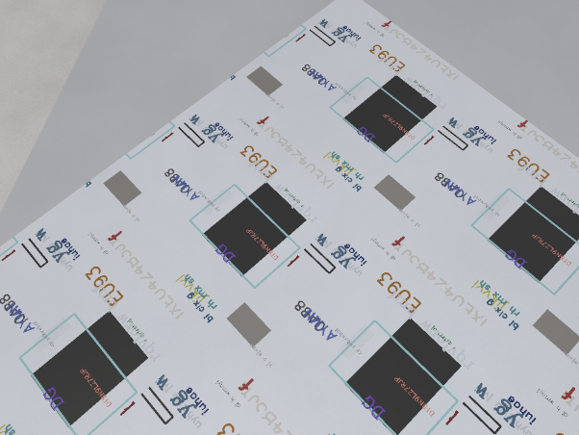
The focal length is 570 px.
Tell me how far into the scene the point at [468, 141] sits, measured from the camera. Round it. Answer in a sentence.
=> The point at [468, 141] has a depth from the camera of 24 centimetres.
What is the Euclidean distance between the point at [388, 274] and the point at [191, 251]? Round it. Answer in a sentence.
=> As the crow flies, the point at [388, 274] to the point at [191, 251] is 8 centimetres.
Give me the depth of the point at [191, 251]. Round it. Answer in a sentence.
=> The camera's distance to the point at [191, 251] comes out to 22 centimetres.
Depth of the point at [388, 274] from the viewer? Round it. Answer in a sentence.
=> In camera coordinates, the point at [388, 274] has a depth of 22 centimetres.
